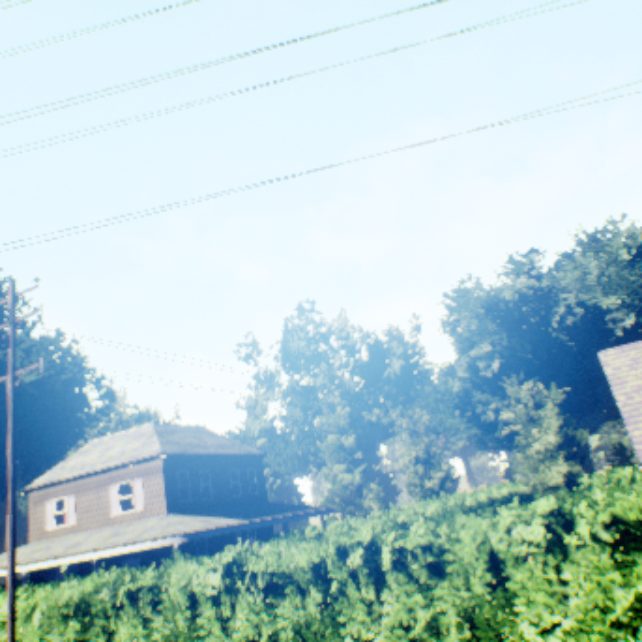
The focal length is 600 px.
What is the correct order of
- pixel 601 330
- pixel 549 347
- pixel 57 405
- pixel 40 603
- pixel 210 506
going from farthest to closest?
pixel 601 330 → pixel 549 347 → pixel 57 405 → pixel 210 506 → pixel 40 603

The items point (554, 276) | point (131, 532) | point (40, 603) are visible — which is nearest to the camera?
point (40, 603)

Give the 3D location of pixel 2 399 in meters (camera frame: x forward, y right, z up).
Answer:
(57.63, -31.55, -7.65)

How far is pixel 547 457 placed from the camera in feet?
109

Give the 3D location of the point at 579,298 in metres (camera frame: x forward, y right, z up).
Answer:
(68.07, 27.76, 2.78)

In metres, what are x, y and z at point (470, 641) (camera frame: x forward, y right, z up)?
(12.43, 2.76, -6.02)

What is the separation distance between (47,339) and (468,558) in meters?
46.5

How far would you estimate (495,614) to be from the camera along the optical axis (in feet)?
40.8

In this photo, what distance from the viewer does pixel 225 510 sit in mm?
34593

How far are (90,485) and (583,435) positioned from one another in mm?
26707

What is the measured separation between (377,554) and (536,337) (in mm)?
51148

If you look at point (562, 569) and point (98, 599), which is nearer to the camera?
point (562, 569)

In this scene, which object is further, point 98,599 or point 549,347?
point 549,347

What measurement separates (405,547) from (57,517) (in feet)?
90.7

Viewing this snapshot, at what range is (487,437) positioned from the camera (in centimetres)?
6283

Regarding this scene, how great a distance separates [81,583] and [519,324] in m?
50.2

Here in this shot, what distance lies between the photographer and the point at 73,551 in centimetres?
2960

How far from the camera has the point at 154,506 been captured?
104 feet

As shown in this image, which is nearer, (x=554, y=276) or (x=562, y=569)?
(x=562, y=569)

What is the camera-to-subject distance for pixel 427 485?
173ft

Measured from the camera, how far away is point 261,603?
14422 millimetres

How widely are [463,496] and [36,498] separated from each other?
24441 millimetres

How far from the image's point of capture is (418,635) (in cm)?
1290
